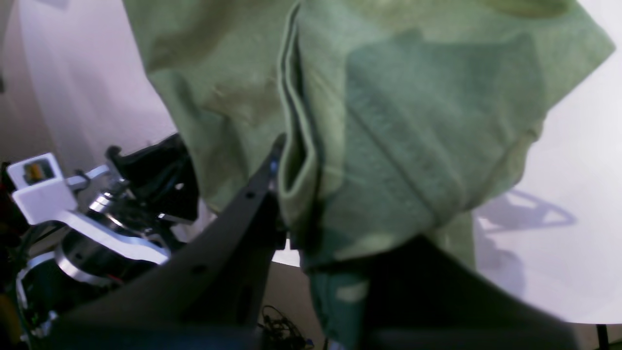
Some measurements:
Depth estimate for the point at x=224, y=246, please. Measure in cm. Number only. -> 6.4
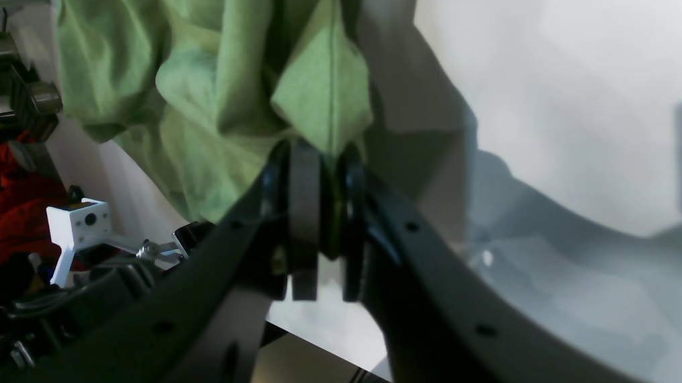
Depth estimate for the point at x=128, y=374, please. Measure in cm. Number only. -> 4.7
